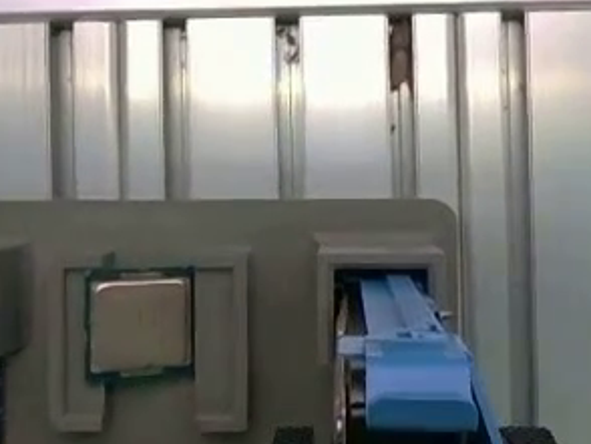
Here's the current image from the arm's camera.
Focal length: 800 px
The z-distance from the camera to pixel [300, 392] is 0.275 m.
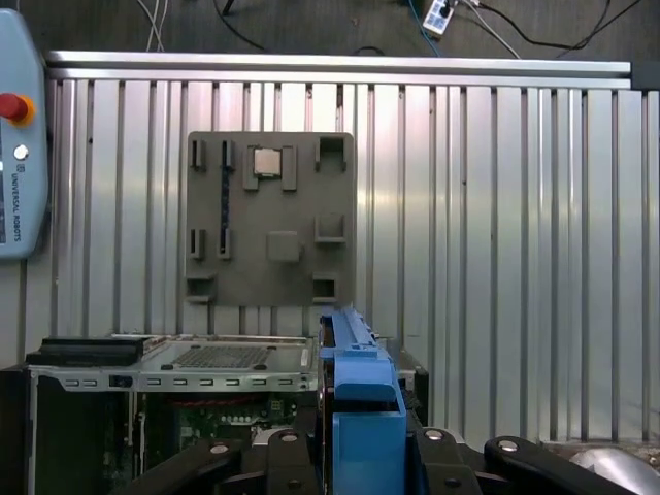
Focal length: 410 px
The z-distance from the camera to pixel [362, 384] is 0.123 m.
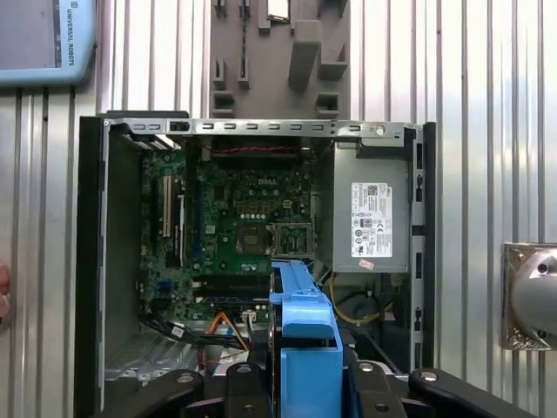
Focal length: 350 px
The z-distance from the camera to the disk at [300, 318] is 0.125 m.
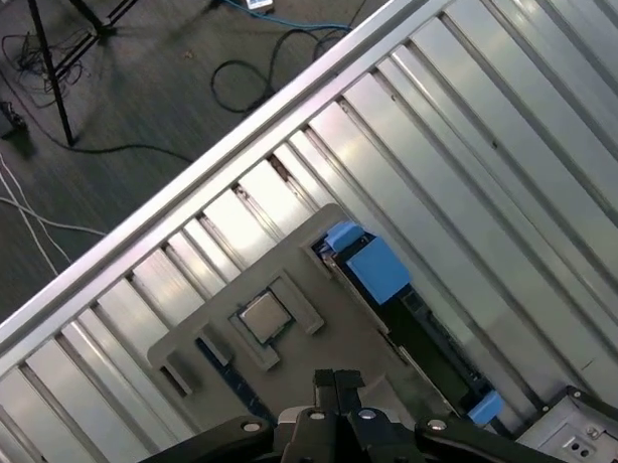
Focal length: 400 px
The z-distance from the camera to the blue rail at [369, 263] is 0.188 m.
